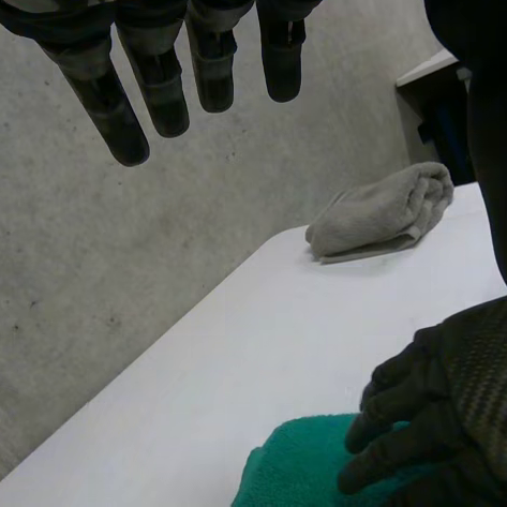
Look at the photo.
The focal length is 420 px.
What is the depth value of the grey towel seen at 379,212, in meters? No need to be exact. 0.59 meters.
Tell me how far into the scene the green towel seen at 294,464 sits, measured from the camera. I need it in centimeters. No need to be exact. 28 centimeters.
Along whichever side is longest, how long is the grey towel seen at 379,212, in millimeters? 240 millimeters.
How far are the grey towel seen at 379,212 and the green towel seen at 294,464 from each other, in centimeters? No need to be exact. 39 centimeters.
